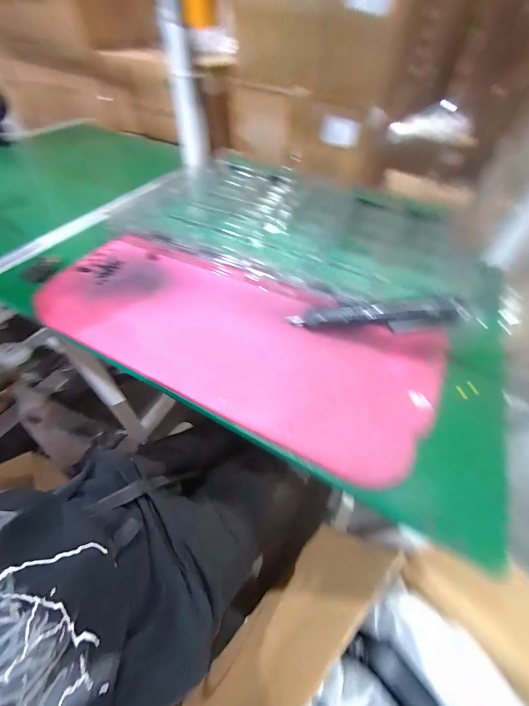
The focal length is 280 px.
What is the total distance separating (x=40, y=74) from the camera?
4.507 ft

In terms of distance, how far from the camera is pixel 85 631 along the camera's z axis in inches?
10.16

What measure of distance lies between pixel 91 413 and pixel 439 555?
3.759ft

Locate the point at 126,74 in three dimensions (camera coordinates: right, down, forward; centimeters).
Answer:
(-58.9, -118.4, 119.9)

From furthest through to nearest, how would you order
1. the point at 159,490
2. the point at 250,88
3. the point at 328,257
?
the point at 250,88 > the point at 328,257 > the point at 159,490

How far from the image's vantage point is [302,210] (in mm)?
620

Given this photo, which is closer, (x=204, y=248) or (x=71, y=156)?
(x=204, y=248)

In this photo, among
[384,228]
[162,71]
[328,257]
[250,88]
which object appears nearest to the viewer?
[328,257]

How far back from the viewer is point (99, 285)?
1.568 feet

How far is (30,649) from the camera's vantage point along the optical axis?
204 millimetres

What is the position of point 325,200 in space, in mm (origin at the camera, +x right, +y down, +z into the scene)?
(142, -353, 655)

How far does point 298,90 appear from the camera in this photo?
991 mm

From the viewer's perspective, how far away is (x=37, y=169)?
847 millimetres

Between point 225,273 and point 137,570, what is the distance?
1.476ft

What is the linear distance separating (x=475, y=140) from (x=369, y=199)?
1.924m

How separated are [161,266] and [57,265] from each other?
0.603 ft

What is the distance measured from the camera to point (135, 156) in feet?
3.081

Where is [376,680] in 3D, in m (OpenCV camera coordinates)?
(0.171, 0.499, 0.429)

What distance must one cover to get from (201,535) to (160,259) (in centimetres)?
47.5

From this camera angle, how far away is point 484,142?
180.8 centimetres

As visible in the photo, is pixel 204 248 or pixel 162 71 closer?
pixel 204 248

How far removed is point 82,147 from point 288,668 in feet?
4.673

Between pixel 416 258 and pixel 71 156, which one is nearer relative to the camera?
pixel 416 258
